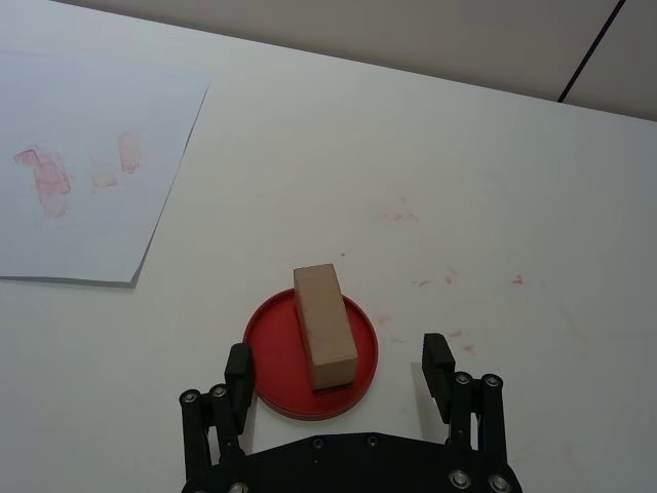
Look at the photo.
est. length of the stamp (millimeters): 55
closer one (the bench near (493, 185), the red dish): red dish
the stamp width, estimated (millimeters): 20
the stamp camera range (millimeters): 170
the bench to the red dish near (269, 354) straight line (millimeters): 199
